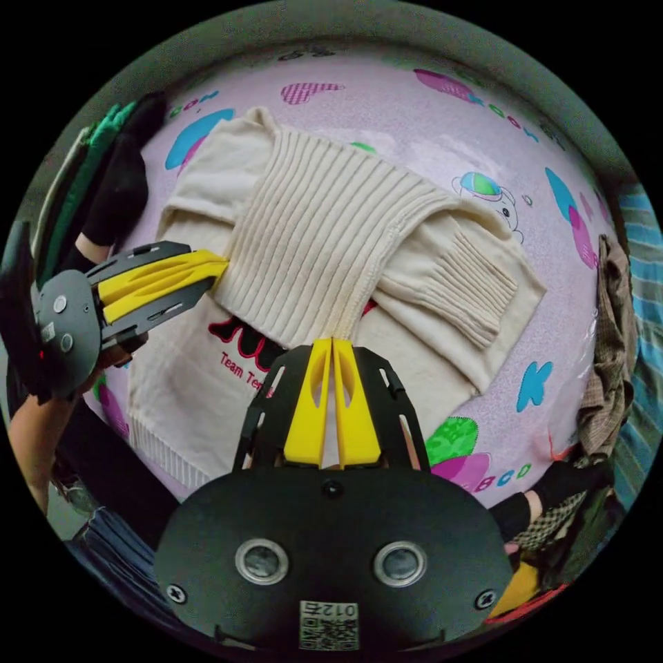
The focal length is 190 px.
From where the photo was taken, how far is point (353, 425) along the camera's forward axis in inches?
2.67

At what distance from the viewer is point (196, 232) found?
15.9 cm

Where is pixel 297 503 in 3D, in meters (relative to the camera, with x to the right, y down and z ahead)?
(-0.009, 0.044, 0.039)

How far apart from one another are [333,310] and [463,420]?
0.622ft

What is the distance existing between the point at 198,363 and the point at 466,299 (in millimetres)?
271

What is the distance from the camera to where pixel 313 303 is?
14.8 centimetres

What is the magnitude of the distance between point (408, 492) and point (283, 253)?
160 millimetres

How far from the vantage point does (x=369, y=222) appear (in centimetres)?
13.0

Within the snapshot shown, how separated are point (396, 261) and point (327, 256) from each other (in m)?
0.06

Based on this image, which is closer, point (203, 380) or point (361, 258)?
point (361, 258)

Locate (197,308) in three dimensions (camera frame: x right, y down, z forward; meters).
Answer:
(-0.140, -0.029, 0.170)

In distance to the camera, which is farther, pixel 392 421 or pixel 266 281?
pixel 266 281

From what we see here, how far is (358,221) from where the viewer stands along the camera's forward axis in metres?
0.13

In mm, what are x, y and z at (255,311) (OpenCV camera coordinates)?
(-66, -22, 157)

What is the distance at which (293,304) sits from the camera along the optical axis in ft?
0.49

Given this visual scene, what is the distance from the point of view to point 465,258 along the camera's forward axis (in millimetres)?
141

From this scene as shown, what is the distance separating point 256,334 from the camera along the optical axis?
17.0cm

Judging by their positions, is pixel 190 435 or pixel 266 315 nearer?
pixel 266 315

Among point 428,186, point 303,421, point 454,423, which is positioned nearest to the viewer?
point 303,421

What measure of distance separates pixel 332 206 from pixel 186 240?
0.537 ft

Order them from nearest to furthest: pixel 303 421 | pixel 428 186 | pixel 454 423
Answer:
pixel 303 421 → pixel 428 186 → pixel 454 423

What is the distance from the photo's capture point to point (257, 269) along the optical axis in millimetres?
149

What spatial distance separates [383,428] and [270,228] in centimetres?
15.6
